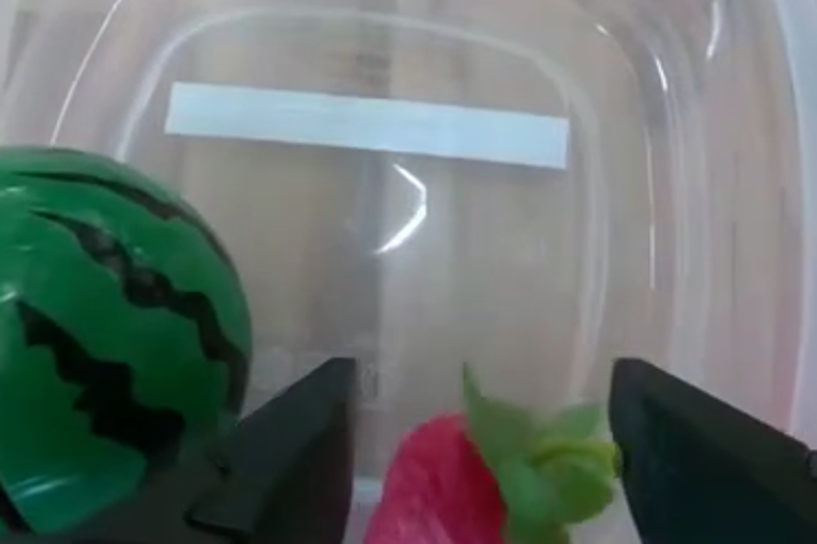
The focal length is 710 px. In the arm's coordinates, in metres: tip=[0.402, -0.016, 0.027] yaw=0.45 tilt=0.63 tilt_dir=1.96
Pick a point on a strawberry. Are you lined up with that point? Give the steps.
Strawberry: pixel (473, 514)
Going straight down, the gripper lands at: (490, 403)
Offset right in the image ≈ -0.004 m
Offset up in the image ≈ -0.018 m
Image right, in the arm's axes = (cos(yaw), sin(yaw)) = (cos(0.45), sin(0.45)) = (0.900, 0.435)
Image up, in the arm's axes = (-sin(yaw), cos(yaw)) = (-0.435, 0.900)
Move = offset right · image right + offset up · image up = -0.004 · (0.900, 0.435) + (-0.018) · (-0.435, 0.900) = (0.004, -0.018) m
New position = tip + move = (0.402, -0.016) + (0.004, -0.018) = (0.406, -0.034) m
Length of the move = √(0.004² + (-0.018)²) = 0.018 m
Lined up (within 0.02 m)? 0.018 < 0.02, so yes
